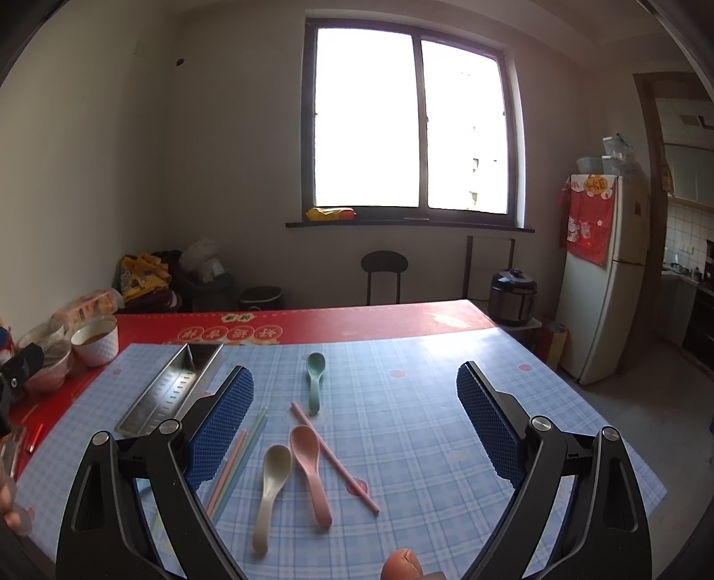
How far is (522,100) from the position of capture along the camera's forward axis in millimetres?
1233

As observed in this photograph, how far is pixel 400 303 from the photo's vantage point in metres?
1.581

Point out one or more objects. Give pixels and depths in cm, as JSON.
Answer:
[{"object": "checked cloth", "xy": [424, 401], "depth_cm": 41.2}]

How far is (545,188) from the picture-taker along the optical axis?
143.3 centimetres

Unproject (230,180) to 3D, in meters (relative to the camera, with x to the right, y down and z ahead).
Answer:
(-0.648, -0.624, 1.283)

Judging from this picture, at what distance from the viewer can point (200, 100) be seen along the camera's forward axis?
3.608ft

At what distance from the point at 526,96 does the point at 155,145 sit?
2.358m

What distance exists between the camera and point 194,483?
56 mm

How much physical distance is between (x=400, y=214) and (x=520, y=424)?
1.581 meters

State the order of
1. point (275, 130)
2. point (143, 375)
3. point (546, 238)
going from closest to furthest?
point (143, 375), point (275, 130), point (546, 238)

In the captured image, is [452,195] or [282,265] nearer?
[282,265]

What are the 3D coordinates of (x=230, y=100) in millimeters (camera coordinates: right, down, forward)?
(-671, -1090, 1138)

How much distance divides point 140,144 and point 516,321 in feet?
7.188

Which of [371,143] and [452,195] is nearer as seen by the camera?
[371,143]

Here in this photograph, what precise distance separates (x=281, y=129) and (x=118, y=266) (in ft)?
3.500

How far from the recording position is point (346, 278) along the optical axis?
4.946ft

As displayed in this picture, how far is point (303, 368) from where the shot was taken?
0.513 metres

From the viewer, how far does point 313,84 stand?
1236 mm
